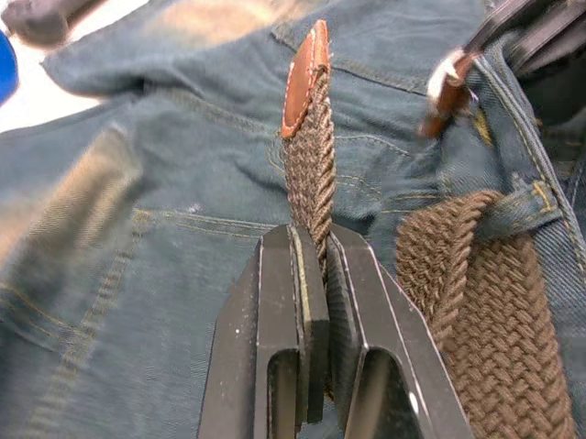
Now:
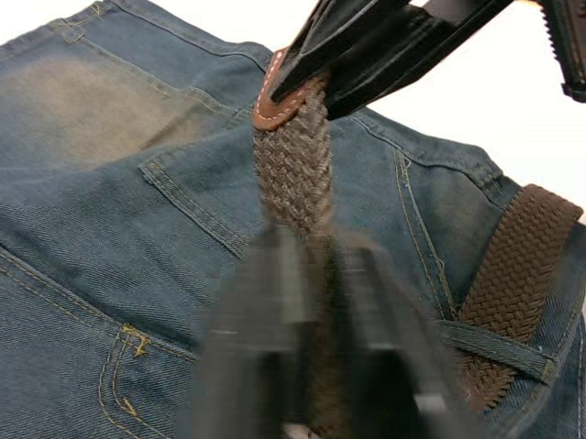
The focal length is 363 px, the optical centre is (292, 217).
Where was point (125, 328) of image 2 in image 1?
hidden
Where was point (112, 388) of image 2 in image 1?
hidden
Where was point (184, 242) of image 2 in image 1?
hidden
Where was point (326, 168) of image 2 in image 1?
moved
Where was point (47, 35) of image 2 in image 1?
out of view
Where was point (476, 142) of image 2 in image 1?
out of view
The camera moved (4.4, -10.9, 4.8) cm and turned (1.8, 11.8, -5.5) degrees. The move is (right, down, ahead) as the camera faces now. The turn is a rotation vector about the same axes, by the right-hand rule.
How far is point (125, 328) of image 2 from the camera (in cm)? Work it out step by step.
In image 1: hidden, so can't triangulate
Depth: about 19.9 cm
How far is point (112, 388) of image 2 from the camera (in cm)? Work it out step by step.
In image 1: hidden, so can't triangulate
Depth: about 18.0 cm
